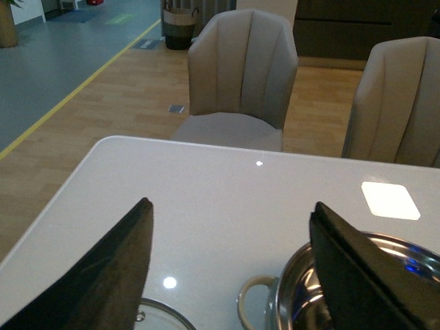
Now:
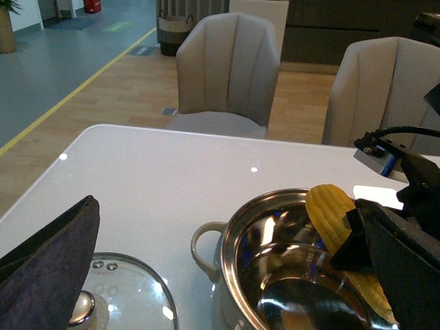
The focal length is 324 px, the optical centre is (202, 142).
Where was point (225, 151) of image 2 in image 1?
[249, 167]
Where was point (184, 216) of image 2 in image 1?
[212, 247]
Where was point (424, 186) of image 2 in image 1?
out of view
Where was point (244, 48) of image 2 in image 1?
[260, 47]
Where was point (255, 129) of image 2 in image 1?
[271, 132]
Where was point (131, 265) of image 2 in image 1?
[161, 312]
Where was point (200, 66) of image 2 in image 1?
[212, 66]
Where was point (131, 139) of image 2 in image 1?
[147, 153]
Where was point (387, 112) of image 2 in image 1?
[414, 115]
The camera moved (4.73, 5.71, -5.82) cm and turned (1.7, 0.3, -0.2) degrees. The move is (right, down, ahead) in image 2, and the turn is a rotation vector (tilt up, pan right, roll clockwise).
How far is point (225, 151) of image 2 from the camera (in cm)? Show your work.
Same point in image 1: (249, 167)
Lens distortion: small
Corrected for the turn = (249, 167) rotated by (-1.7, -0.3, 0.2) degrees = (247, 177)
Shift in y = 177 - 151 = 26 px
Pixels from centre = 177 - 142 = 35 px
Depth = (focal length * move down - pixels from centre * move ahead) / shift = (324 * 5.71 - 35 * (-5.82)) / 26 = (1850.04 - (-203.7)) / 26 = 2053.74 / 26 = 79.0 cm
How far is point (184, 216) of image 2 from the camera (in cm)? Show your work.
Same point in image 1: (212, 247)
Lens distortion: small
Corrected for the turn = (212, 247) rotated by (-1.7, -0.3, 0.2) degrees = (210, 258)
Shift in y = 258 - 216 = 42 px
Pixels from centre = 258 - 142 = 116 px
Depth = (focal length * move down - pixels from centre * move ahead) / shift = (324 * 5.71 - 116 * (-5.82)) / 42 = (1850.04 - (-675.12)) / 42 = 2525.16 / 42 = 60.1 cm
